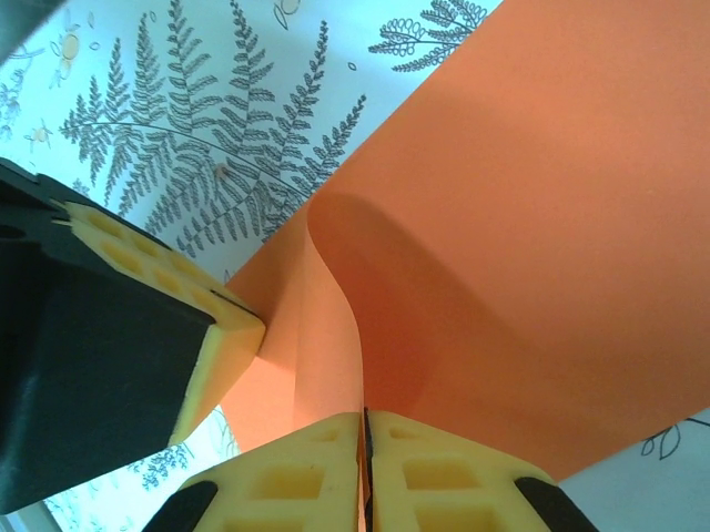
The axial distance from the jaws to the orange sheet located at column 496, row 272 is 0.9 in.
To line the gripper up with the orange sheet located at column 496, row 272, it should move 1.3 in to the right and 1.0 in up.
